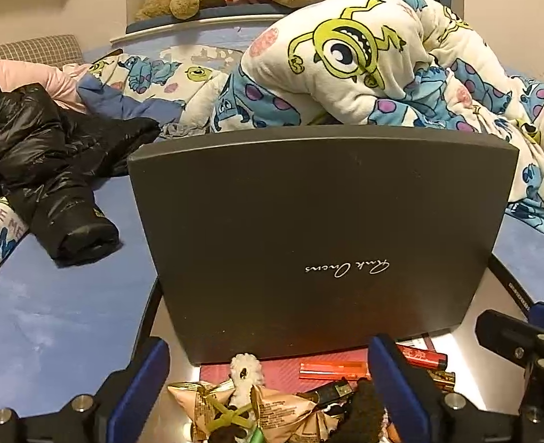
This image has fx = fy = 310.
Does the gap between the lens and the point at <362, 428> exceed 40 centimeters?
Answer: No.
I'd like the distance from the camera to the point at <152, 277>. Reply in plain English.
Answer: Estimated at 40.8 centimeters.
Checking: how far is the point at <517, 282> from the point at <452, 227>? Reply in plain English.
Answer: Estimated: 8.7 centimeters.
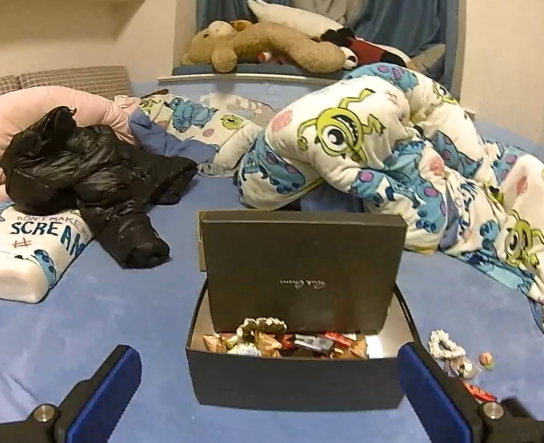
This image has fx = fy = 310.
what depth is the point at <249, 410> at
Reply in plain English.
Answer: 38.1 centimeters.
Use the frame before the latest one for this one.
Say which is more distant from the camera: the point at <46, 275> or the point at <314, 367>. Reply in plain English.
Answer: The farther one is the point at <46, 275>.
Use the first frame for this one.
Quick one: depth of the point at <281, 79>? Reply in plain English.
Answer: Roughly 55.6 centimeters from the viewpoint.
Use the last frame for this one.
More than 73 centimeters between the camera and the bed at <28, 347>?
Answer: No.
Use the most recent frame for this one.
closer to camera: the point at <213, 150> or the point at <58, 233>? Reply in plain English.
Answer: The point at <58, 233> is closer.
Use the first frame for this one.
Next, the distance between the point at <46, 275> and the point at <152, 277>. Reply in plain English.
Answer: Close to 20.7 centimeters.
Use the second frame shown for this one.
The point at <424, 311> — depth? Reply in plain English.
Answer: Close to 58.6 centimeters.
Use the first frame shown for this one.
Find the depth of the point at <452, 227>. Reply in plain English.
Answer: 22.6 centimeters from the camera.
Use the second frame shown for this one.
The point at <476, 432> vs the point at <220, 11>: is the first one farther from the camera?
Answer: No.
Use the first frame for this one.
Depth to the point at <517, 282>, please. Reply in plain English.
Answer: Looks like 21.0 centimeters.
